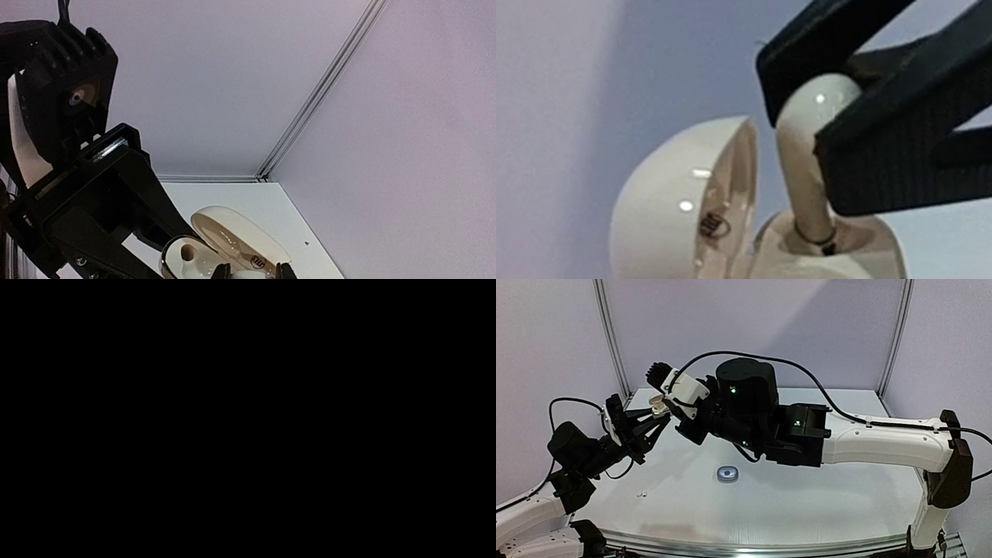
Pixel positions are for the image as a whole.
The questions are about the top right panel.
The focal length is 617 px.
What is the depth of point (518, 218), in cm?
59.9
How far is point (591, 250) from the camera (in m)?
0.67
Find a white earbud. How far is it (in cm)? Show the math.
Location: (806, 190)
Edge pixels: (797, 234), (821, 76)
Apparent size = √((821 - 797)² + (234 - 76)²) = 160 px
Real size ≈ 2.4 cm
Depth = focal length · real size / apparent size = 617 · 2.4 / 160 = 9.3 cm
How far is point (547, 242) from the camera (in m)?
0.62
